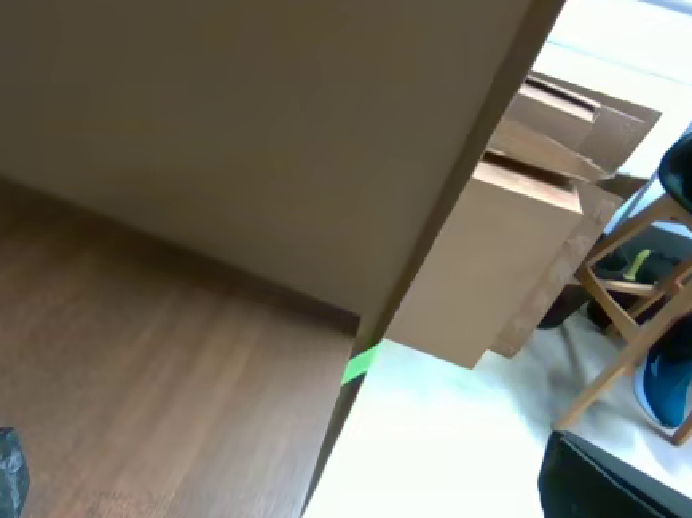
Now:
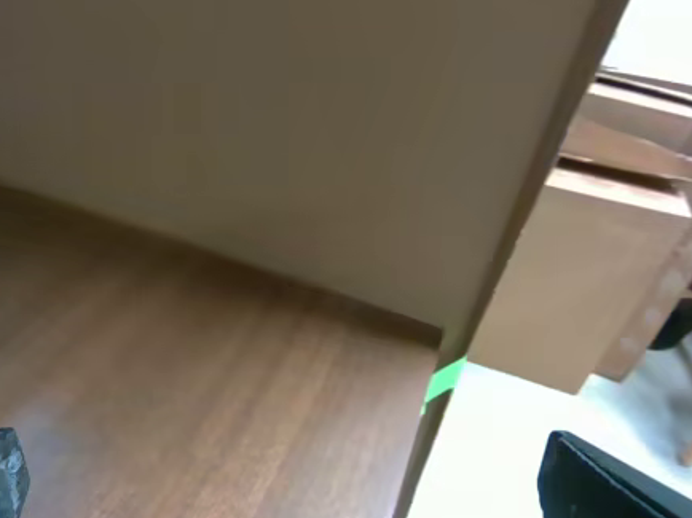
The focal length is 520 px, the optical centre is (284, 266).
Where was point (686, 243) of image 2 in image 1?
[575, 236]
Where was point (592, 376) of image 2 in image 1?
[487, 352]
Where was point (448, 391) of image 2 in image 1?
[362, 374]
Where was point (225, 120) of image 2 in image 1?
[154, 92]
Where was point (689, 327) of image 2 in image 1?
[571, 310]
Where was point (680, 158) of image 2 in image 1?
[577, 158]
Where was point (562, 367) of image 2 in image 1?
[462, 343]
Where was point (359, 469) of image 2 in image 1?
[276, 453]
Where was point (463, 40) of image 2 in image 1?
[400, 40]
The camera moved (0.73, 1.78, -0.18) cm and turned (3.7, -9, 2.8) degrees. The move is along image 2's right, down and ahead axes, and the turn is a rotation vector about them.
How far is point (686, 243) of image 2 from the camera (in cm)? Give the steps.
Match in image 1: (575, 236)
Lens distortion: small
Without the rotation = (575, 236) rotated by (-3.7, 9, -2.8) degrees = (691, 250)
Shift in y = 250 - 243 = 7 px, too small to triangulate
Depth by eye: about 135.4 cm
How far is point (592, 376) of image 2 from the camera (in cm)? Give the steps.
Match in image 1: (487, 352)
Lens distortion: small
Without the rotation = (487, 352) rotated by (-3.7, 9, -2.8) degrees = (597, 382)
Shift in y = 382 - 376 = 6 px, too small to triangulate
Depth by eye: about 163.5 cm
